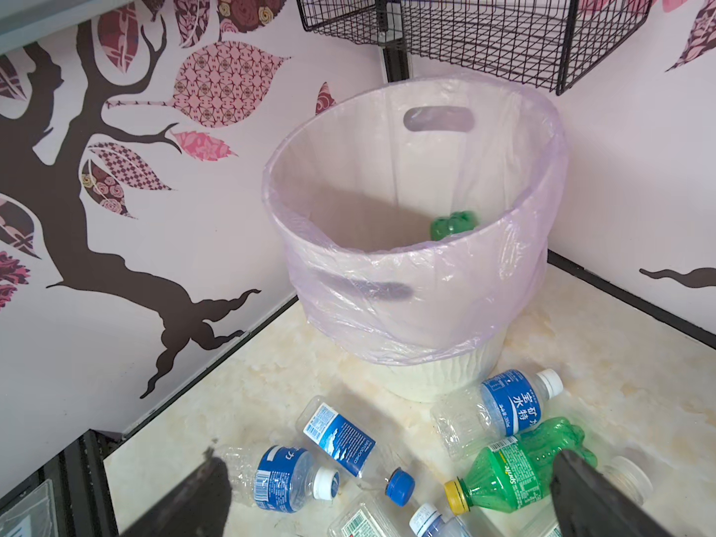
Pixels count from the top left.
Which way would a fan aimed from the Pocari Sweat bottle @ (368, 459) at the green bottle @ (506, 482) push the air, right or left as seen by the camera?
right

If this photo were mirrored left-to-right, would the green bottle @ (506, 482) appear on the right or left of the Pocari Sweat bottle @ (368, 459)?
left

